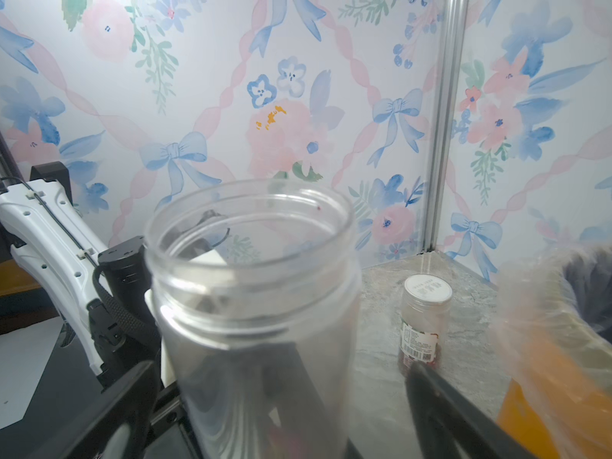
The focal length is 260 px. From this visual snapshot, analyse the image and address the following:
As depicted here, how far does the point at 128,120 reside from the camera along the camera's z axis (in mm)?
526

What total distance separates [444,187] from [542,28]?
355 millimetres

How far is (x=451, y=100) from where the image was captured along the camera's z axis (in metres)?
0.72

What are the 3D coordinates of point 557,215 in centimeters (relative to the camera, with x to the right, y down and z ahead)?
(47.9, -2.5, 53.6)

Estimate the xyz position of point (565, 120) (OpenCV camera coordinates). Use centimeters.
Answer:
(46.3, -18.2, 50.4)

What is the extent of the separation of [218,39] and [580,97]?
67.5 cm

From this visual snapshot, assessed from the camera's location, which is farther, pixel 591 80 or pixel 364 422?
pixel 591 80

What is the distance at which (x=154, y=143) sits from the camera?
0.56 m

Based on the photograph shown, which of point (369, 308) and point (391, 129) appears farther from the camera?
point (391, 129)

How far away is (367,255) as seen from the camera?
2.722 feet

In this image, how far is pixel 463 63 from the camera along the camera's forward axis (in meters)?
0.68

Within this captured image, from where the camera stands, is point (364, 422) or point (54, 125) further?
point (54, 125)

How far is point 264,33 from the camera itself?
0.56 m

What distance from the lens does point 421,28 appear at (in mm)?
659

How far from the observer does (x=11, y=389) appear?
47.1 cm

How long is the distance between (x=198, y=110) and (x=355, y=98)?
386 mm

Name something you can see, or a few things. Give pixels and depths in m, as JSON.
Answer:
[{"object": "white-lid jar", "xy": [424, 322], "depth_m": 0.400}]

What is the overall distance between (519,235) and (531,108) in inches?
9.57
